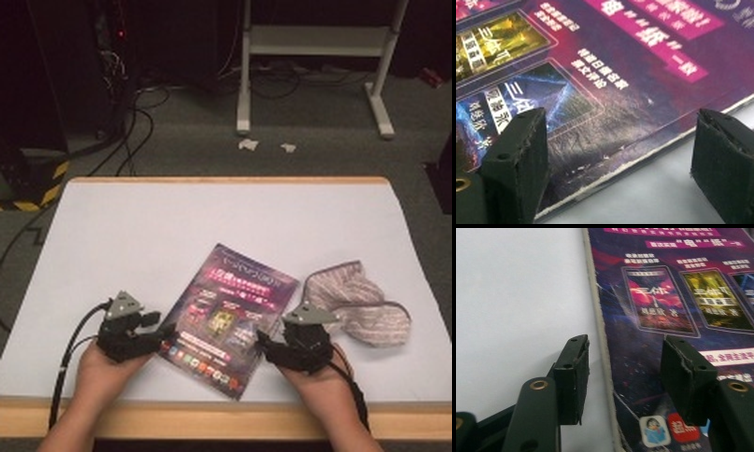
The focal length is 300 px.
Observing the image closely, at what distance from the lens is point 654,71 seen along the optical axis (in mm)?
139

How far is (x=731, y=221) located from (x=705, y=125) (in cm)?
2.7

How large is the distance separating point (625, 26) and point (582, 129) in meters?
0.065

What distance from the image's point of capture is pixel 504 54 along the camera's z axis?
0.492 ft

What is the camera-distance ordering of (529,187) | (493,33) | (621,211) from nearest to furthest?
1. (529,187)
2. (621,211)
3. (493,33)

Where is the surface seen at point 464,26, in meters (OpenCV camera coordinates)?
(-0.079, -0.048, 0.164)

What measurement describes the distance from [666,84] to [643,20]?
0.044 meters

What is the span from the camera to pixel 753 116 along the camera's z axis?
0.424 feet

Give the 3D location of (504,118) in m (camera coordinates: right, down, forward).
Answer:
(-0.044, 0.003, 0.128)

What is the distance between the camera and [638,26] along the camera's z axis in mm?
156

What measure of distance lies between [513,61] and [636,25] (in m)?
0.066

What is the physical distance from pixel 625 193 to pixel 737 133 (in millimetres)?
51

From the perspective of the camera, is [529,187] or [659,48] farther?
[659,48]

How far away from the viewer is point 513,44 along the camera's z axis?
154 mm

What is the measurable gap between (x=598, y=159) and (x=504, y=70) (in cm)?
6.8

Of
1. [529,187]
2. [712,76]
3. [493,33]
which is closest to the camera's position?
[529,187]

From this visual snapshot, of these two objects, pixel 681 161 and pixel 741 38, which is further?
pixel 741 38

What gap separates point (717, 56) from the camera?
0.467ft

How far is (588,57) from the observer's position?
5.73 inches

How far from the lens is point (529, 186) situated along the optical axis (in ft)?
0.245

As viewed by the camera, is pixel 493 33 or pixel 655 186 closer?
pixel 655 186

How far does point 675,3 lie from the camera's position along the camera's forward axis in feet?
0.540

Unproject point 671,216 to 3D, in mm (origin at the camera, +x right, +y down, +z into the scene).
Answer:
(25, 38, 108)
